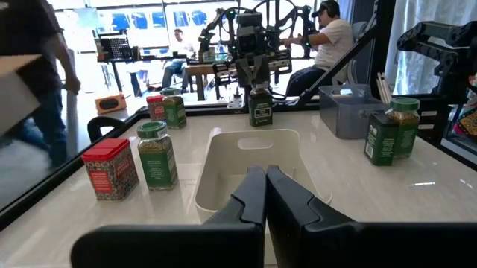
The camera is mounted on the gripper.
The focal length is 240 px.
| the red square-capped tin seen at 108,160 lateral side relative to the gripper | left |
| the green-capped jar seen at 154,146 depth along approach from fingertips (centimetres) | 24.9 |
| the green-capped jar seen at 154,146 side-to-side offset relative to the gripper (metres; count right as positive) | -0.144 |
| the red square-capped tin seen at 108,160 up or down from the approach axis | down |
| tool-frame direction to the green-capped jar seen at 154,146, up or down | down |
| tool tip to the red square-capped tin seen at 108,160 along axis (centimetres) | 23.2 |
